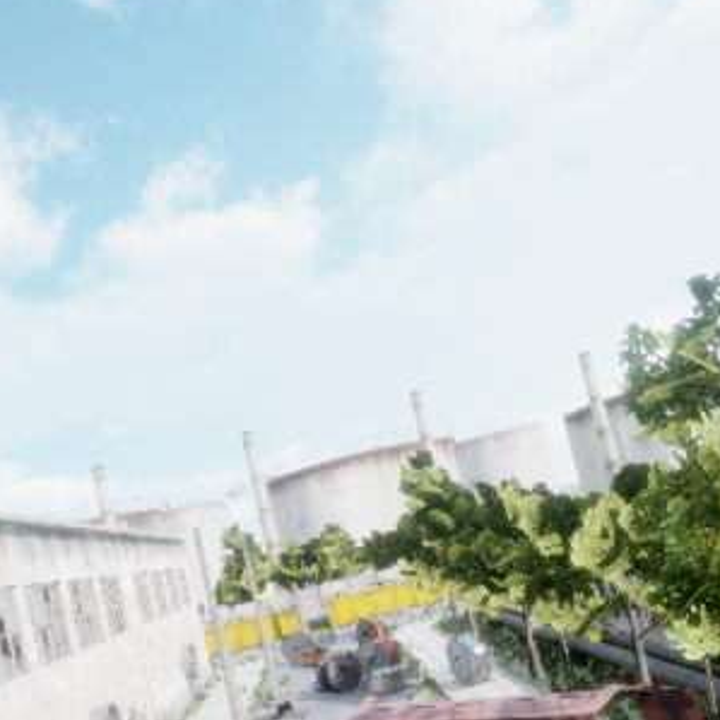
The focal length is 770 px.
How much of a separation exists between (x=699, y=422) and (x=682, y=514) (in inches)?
75.0

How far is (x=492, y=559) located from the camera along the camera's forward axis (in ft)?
90.1

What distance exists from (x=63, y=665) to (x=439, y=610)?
136 ft

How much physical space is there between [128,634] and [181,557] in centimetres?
1860

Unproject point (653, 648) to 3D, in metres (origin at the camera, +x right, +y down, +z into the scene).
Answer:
(9.71, 9.73, 24.59)

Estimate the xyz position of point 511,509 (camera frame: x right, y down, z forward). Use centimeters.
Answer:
(574, 596, 2910)

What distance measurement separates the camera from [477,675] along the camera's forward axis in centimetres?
2983

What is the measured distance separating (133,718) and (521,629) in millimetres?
27219

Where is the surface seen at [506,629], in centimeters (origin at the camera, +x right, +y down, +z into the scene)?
(848, 1588, 4278)

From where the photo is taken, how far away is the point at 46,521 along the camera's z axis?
24370 mm

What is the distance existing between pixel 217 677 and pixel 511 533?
27390mm

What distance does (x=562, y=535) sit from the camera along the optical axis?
20.1 meters

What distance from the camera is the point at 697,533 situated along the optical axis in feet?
47.6

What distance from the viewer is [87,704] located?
24.2 m

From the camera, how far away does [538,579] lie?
19.4 meters

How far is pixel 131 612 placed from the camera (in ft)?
109

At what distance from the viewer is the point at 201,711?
3830cm
